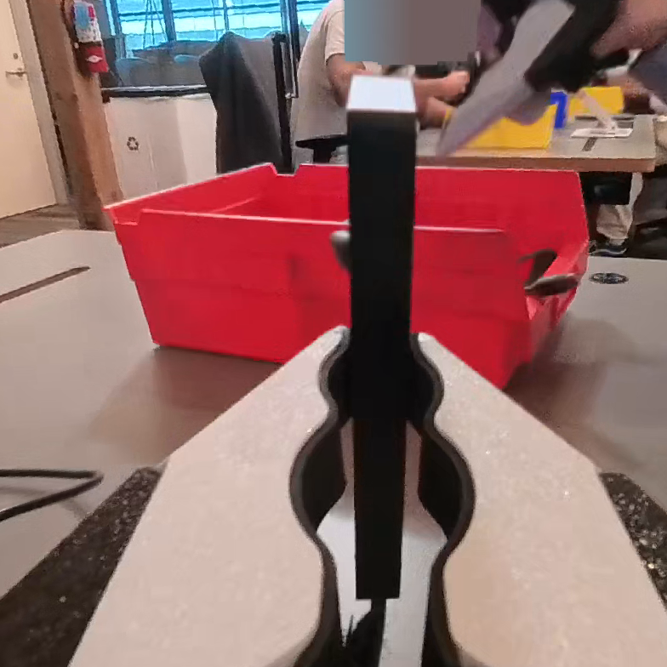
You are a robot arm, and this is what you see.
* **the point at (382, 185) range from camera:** 11.0cm
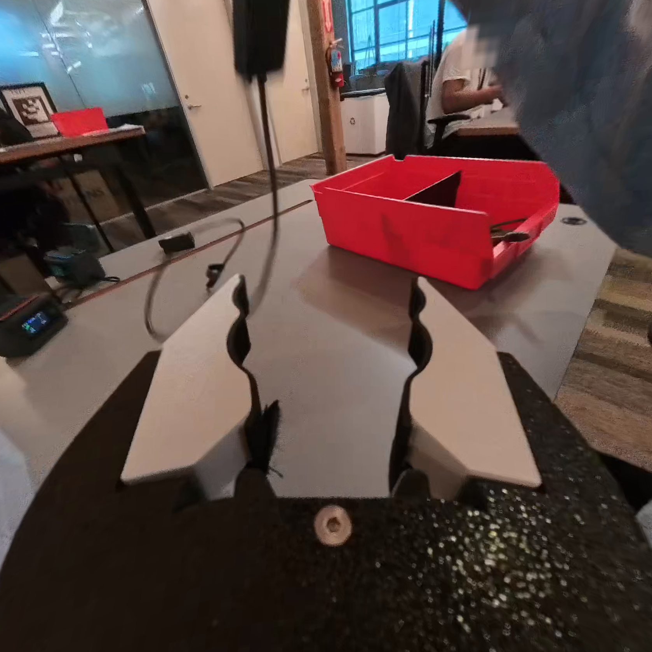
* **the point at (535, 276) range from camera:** 39.0cm
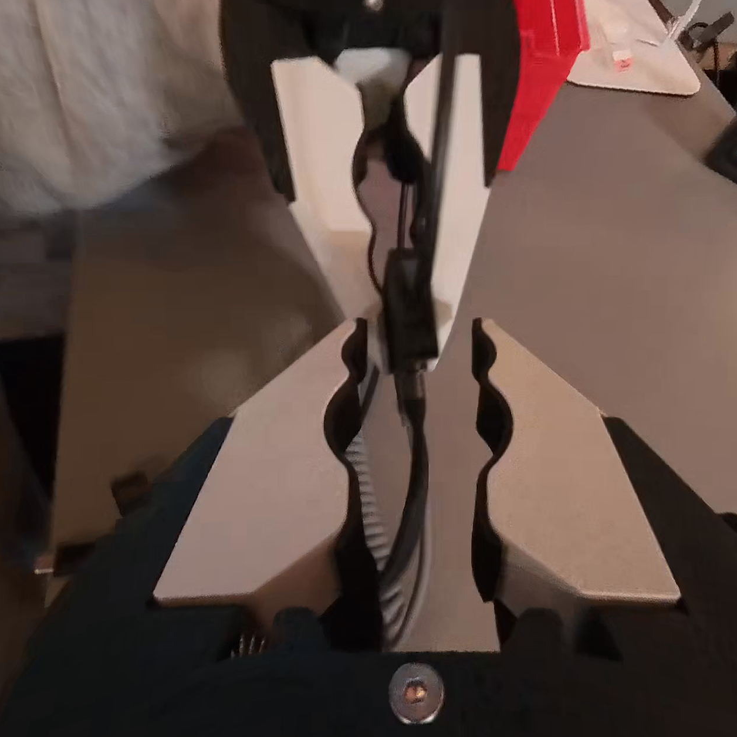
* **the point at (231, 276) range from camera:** 29.4cm
